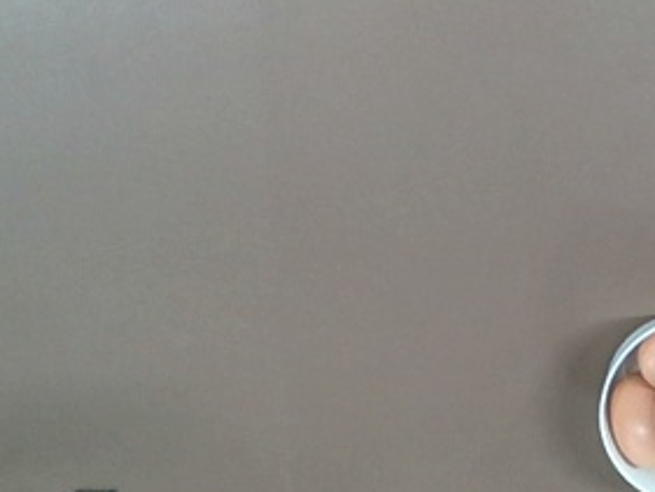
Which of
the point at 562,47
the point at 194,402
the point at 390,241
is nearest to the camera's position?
the point at 562,47

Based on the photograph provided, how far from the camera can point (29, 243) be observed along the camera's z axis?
59.1 cm

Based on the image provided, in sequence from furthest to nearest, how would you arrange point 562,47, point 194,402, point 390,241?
point 194,402, point 390,241, point 562,47

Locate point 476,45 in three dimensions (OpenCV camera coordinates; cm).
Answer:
(8.9, -11.9, 52.4)

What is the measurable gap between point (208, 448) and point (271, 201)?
166 mm

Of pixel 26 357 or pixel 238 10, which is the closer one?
pixel 238 10

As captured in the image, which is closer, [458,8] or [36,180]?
[458,8]

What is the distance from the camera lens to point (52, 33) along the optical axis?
1.842ft

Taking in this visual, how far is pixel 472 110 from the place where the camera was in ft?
1.747

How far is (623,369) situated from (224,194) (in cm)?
26.5

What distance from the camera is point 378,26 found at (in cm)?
53.1

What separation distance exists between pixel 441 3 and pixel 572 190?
13.7 cm

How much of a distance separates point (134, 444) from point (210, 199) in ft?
0.551

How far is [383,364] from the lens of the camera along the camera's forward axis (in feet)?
1.877

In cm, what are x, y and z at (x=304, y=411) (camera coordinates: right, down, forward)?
(-1.3, 10.4, 58.6)

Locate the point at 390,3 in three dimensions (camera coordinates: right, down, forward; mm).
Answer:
(38, -144, 527)

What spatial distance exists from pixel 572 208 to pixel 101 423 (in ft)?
1.076

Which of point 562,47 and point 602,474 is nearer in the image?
point 562,47

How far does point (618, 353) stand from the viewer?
20.25 inches

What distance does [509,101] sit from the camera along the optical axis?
1.732 ft

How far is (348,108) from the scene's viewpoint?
0.543 meters

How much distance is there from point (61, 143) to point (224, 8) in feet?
0.430

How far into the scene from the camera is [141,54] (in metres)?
0.556
